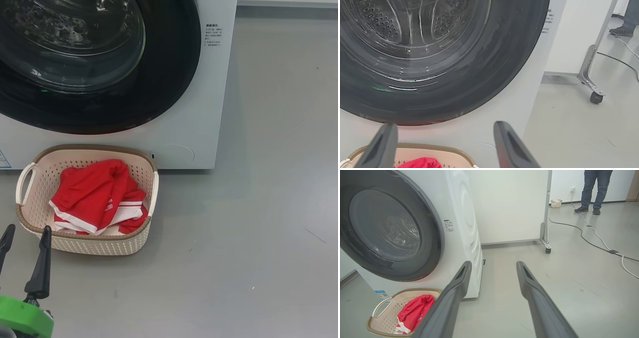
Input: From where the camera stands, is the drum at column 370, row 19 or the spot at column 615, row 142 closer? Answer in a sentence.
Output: In this photo, of the drum at column 370, row 19 and the spot at column 615, row 142, the one closer to the camera is the drum at column 370, row 19.
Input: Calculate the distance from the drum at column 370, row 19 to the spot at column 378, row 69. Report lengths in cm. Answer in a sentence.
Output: The actual distance between the drum at column 370, row 19 and the spot at column 378, row 69 is close to 9.2 cm.
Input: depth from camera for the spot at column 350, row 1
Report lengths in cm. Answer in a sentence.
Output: The spot at column 350, row 1 appears at a camera distance of 39.2 cm.
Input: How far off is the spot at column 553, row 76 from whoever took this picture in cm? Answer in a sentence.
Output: From the look of it, the spot at column 553, row 76 is 130.1 cm from the camera.
